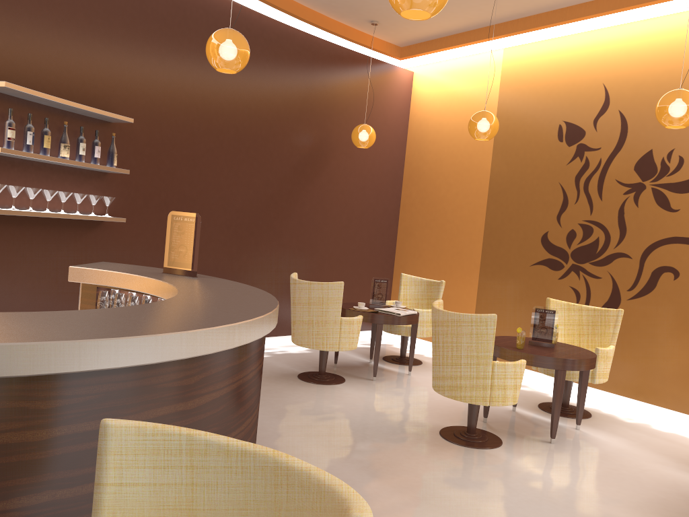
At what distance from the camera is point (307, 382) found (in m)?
5.73

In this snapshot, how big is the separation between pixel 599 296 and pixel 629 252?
0.55 m

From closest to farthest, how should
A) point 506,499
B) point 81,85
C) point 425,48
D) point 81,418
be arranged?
1. point 81,418
2. point 506,499
3. point 81,85
4. point 425,48

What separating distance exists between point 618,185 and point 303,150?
11.7 feet

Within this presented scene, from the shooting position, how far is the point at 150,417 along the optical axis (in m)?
2.07

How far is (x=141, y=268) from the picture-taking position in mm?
4123

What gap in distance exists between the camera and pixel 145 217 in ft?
18.9

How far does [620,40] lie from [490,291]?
3070mm

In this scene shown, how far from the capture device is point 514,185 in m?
7.09

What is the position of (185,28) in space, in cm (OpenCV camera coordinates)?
(-157, -227, 590)

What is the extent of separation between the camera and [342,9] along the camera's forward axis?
6.86 metres

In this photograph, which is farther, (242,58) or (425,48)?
(425,48)

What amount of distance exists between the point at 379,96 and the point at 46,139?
468cm

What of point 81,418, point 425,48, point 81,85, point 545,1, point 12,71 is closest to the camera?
point 81,418

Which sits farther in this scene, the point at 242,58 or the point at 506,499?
the point at 242,58

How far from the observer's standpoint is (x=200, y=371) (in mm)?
2255

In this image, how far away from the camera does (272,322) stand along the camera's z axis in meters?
2.77

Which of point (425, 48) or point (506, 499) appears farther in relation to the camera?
point (425, 48)

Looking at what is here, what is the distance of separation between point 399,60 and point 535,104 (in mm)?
2184

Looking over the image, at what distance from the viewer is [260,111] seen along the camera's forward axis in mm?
6802

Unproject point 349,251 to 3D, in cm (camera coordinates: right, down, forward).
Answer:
(7, -10, 803)

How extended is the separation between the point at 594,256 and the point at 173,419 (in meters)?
5.28

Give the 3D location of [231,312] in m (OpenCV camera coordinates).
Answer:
(-0.49, 0.23, 2.62)
